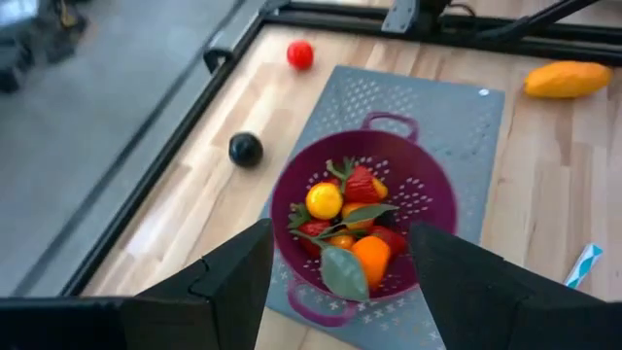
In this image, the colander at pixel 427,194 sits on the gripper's right.
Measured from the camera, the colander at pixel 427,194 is 283 mm away.
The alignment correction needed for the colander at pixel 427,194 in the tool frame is 91 mm right and 55 mm down.
